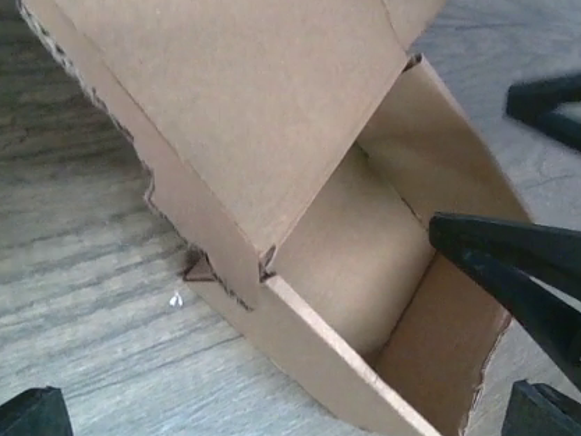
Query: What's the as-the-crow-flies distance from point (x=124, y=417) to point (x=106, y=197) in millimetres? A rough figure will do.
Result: It's about 79 millimeters.
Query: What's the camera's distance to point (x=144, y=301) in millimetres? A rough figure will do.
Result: It's roughly 202 millimeters from the lens.
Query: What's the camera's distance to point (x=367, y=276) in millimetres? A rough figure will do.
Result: Its depth is about 262 millimeters.
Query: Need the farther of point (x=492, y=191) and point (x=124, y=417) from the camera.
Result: Point (x=492, y=191) is farther.
